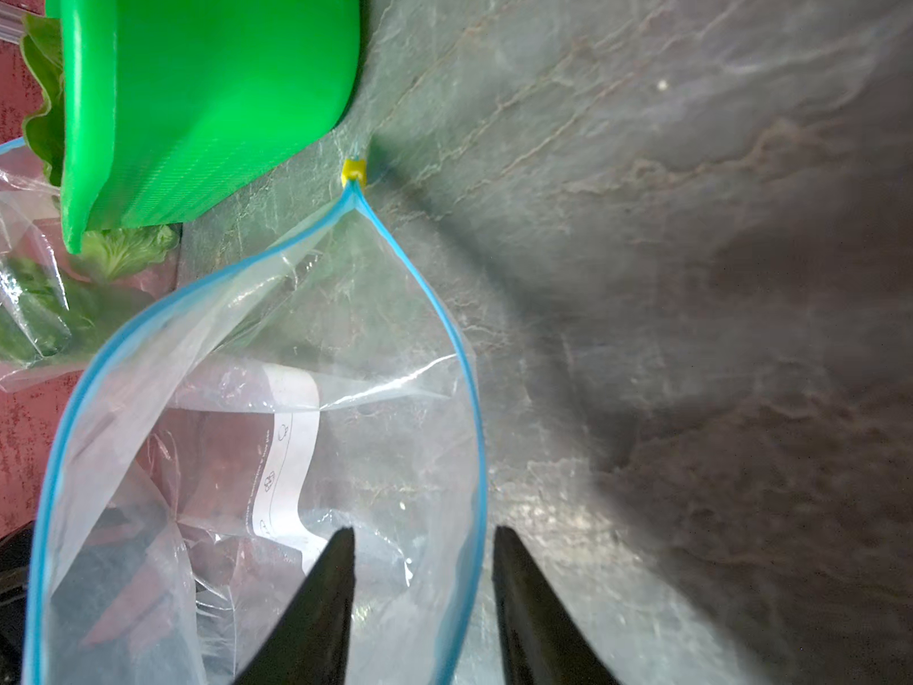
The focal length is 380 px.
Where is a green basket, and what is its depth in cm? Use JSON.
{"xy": [204, 87], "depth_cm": 12.4}
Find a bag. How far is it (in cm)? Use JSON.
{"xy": [315, 401], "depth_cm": 21.0}
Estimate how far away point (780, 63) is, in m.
0.072
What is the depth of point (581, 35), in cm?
9.9
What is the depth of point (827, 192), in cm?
6.9
